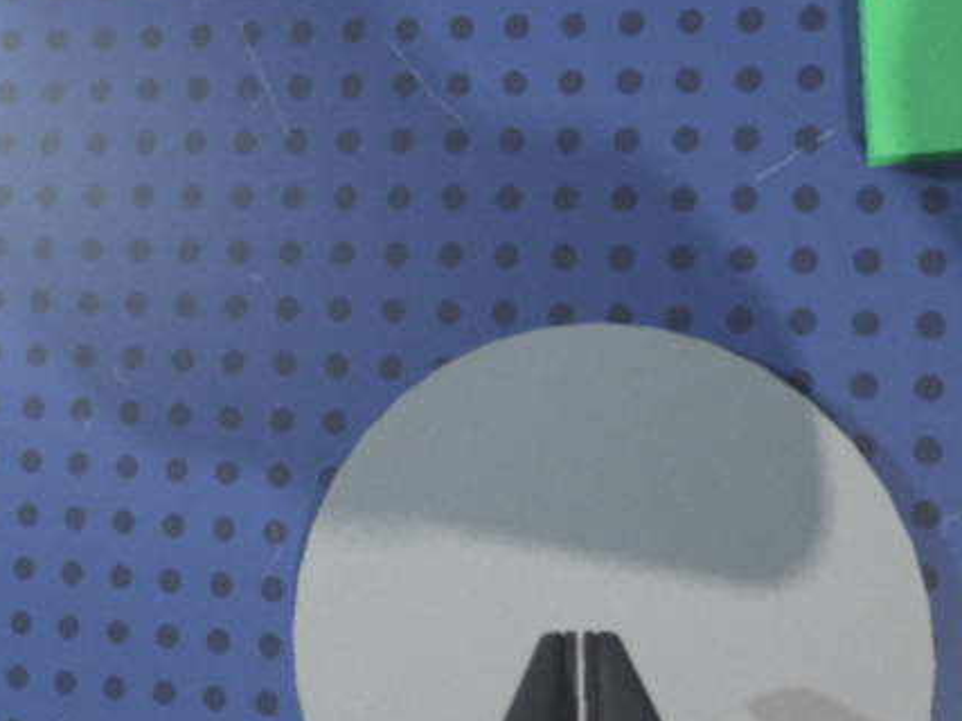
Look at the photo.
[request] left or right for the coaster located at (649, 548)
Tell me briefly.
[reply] Right, no doubt.
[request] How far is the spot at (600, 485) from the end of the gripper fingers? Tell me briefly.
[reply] Distance is 2.7 centimetres.
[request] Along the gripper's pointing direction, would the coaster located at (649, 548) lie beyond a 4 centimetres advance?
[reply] No
